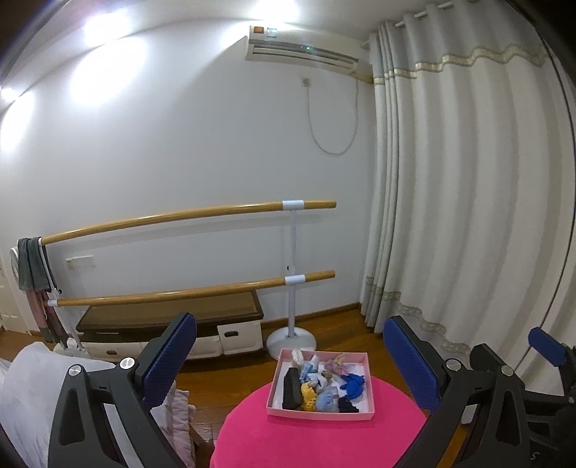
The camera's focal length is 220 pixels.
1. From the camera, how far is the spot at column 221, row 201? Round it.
1.4 metres.
